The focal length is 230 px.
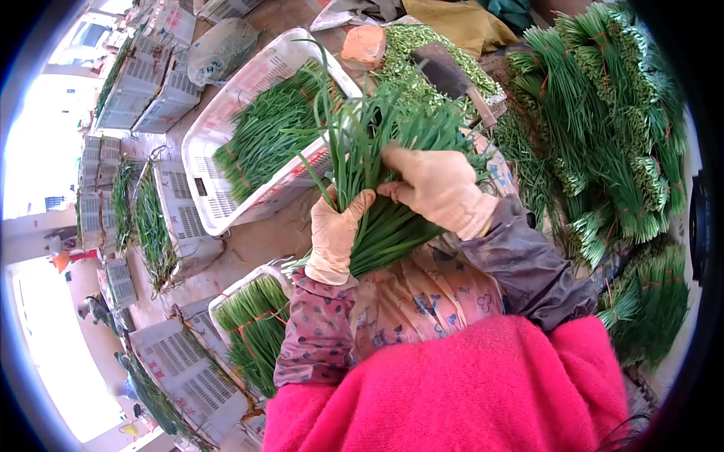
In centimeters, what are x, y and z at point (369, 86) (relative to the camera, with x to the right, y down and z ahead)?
(4.1, -41.5, 58.1)

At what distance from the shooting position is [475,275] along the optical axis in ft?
1.010

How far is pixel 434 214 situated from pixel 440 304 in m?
0.128

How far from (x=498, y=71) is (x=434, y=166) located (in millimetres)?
899

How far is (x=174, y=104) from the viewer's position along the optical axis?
102.9 centimetres

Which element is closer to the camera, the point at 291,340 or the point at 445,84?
the point at 291,340

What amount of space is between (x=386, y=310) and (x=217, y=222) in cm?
65.5

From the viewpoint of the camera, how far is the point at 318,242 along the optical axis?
11.77 inches

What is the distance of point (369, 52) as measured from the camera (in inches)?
20.08

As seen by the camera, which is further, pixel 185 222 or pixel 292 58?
pixel 185 222

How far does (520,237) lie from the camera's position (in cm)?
21.3

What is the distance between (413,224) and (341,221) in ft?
0.360

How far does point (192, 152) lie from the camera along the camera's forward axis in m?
0.762

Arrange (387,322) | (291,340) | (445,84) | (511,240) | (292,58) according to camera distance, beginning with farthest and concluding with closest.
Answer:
(292,58)
(445,84)
(387,322)
(291,340)
(511,240)

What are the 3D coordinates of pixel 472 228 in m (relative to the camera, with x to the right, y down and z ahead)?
(0.129, 0.000, 0.232)

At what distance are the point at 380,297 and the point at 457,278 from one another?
0.443 ft

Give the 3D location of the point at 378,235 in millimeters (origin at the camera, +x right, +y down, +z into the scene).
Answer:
(34, 11, 342)

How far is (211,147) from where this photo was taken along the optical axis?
873mm

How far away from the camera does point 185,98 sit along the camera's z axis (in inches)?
39.94

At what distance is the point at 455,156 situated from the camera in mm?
244

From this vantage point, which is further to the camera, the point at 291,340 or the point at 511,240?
the point at 291,340

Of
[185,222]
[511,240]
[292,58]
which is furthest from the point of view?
[185,222]

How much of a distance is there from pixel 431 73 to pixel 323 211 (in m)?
0.515
